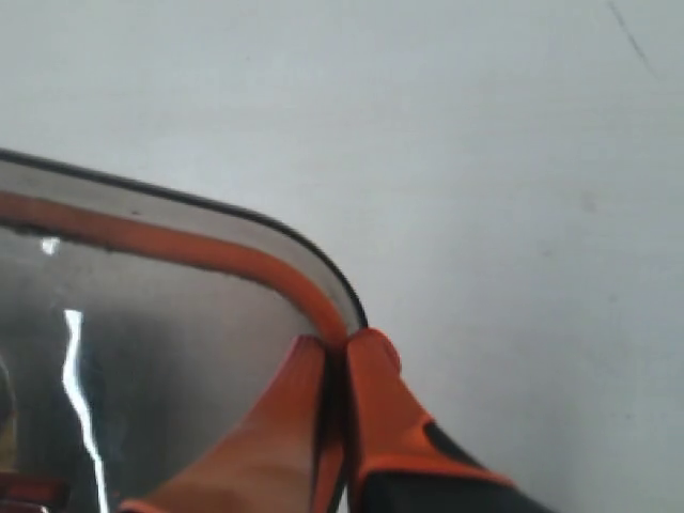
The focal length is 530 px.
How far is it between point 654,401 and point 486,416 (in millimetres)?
63

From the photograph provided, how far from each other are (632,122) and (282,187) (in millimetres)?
154

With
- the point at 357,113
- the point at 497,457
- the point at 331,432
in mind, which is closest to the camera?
the point at 331,432

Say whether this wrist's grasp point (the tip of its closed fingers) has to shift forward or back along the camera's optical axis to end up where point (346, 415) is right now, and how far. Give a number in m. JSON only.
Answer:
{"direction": "back", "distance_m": 0.030}

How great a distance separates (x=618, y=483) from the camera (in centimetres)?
20.4

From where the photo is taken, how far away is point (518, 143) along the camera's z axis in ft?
0.730

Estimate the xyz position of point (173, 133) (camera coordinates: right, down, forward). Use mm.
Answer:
(-91, -55, 288)

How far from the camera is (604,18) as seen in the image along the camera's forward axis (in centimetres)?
21.3

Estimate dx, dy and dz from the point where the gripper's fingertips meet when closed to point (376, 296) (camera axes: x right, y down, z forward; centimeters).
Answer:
(1.7, -0.3, 12.2)

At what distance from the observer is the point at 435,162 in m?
0.235

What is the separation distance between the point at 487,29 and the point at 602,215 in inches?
3.63

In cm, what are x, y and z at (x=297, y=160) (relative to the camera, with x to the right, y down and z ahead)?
(-2.1, -3.6, 26.0)

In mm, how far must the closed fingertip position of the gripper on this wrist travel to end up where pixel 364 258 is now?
128

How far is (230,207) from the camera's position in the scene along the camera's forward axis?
0.901ft

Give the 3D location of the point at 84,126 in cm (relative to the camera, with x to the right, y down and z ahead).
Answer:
(-14.9, -6.3, 31.1)

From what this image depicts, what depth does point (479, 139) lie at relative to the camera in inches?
8.99

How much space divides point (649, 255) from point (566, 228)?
0.100 ft

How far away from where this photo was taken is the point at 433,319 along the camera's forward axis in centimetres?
23.3

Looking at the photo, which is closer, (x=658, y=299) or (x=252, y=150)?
(x=658, y=299)

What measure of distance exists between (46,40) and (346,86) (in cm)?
20.1

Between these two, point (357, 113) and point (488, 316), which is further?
point (357, 113)

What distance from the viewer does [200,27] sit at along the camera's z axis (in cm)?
28.3

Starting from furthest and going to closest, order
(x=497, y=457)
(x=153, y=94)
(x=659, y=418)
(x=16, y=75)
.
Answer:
1. (x=16, y=75)
2. (x=153, y=94)
3. (x=497, y=457)
4. (x=659, y=418)

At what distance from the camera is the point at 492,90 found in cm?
22.7

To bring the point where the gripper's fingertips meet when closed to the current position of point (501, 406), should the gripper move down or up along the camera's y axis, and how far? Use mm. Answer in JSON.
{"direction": "down", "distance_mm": 40}

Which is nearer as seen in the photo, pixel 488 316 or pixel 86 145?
pixel 488 316
